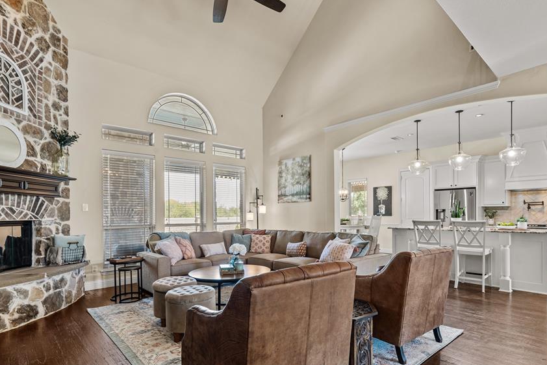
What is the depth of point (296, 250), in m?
5.363
